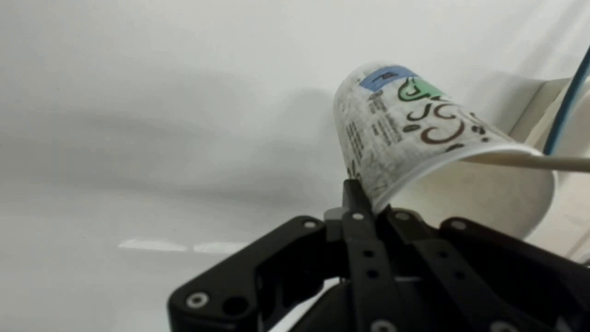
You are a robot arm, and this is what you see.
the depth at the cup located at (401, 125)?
15.9 cm.
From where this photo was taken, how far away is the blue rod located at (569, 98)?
26.5 cm.
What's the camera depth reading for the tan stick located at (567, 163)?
13.2 cm.
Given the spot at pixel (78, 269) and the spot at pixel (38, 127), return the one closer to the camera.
The spot at pixel (38, 127).
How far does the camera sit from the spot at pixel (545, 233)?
32.5 cm.
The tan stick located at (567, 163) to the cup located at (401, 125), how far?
6.5 cm.
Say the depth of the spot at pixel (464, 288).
8.2 cm.
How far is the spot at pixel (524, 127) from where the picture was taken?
32.5 cm.
